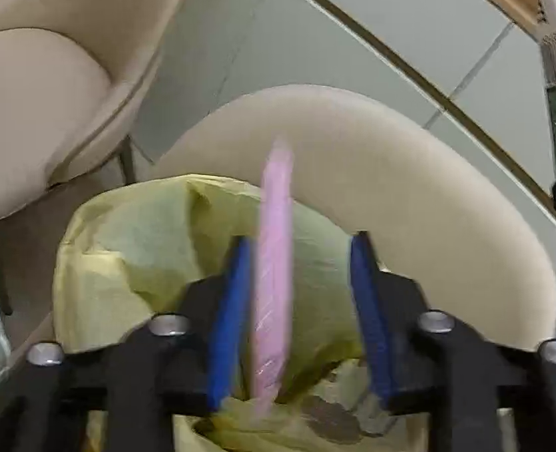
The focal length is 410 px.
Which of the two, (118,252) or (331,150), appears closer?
(118,252)

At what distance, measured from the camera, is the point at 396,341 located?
0.251 feet

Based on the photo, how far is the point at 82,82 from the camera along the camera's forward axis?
2.458 ft

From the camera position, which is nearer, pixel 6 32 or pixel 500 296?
pixel 500 296

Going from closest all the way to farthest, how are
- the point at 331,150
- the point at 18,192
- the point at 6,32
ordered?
the point at 331,150 < the point at 18,192 < the point at 6,32

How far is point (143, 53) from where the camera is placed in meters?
0.641

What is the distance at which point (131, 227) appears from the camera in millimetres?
209

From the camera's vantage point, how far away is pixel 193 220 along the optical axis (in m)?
0.254

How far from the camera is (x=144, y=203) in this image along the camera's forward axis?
8.78 inches

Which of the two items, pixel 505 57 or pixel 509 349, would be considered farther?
pixel 505 57

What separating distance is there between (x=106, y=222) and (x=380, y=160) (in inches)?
7.37

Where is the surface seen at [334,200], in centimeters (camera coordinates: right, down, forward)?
(4.1, -1.8, 29.2)

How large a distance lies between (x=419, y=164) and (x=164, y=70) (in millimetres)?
888

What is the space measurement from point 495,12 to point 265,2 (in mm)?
445

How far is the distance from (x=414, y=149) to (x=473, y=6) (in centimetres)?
41.0

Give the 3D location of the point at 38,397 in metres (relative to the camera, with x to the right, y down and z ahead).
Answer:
(-0.043, 0.033, 0.061)

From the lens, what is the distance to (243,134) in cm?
27.9

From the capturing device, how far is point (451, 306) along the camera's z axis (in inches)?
11.98

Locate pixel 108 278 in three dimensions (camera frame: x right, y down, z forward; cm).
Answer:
(-7.9, 2.7, 17.9)

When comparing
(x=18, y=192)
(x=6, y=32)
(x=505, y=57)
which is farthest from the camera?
(x=6, y=32)

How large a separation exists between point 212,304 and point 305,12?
2.379 ft

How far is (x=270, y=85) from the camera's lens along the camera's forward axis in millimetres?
819

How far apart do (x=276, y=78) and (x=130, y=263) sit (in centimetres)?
68.6
